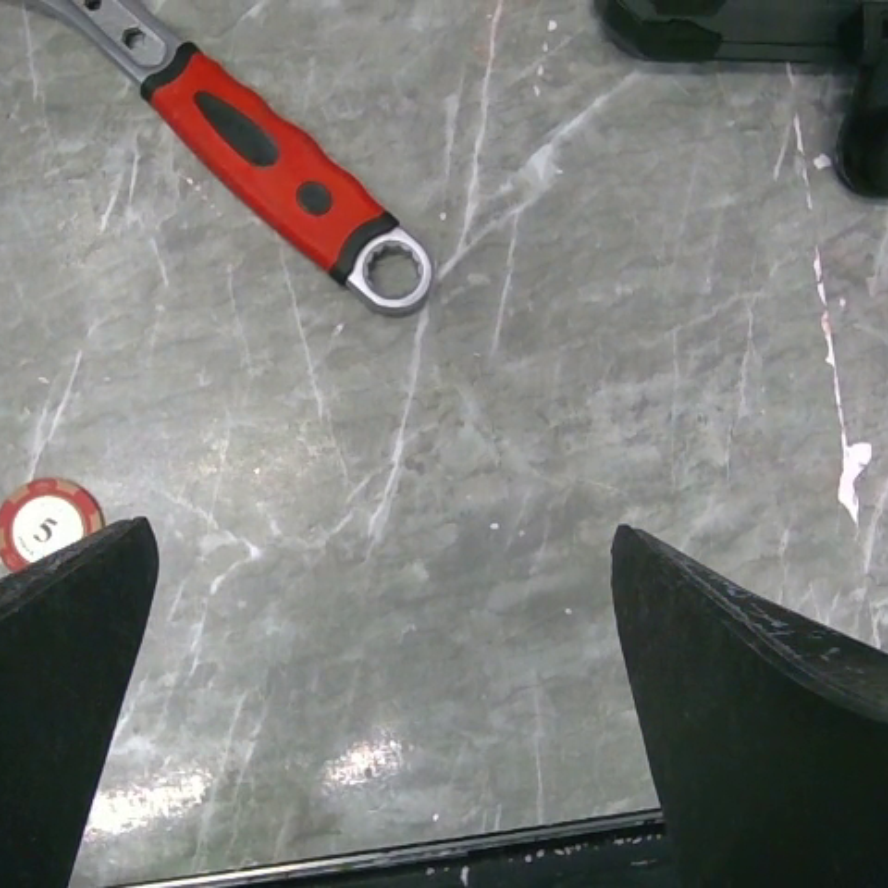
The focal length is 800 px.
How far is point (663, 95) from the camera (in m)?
0.333
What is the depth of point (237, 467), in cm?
31.0
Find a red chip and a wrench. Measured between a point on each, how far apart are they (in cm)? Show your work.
Red chip: at (52, 517), depth ~ 30.3 cm
Wrench: at (259, 152), depth ~ 30.3 cm
Gap across the image ~ 15.9 cm
Depth gap = 30.3 - 30.3 = 0.0 cm
Straight-line distance = sqrt(gap across the image**2 + depth gap**2) = sqrt(15.9**2 + 0.0**2) = 15.9 cm
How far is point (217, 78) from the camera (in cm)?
30.5
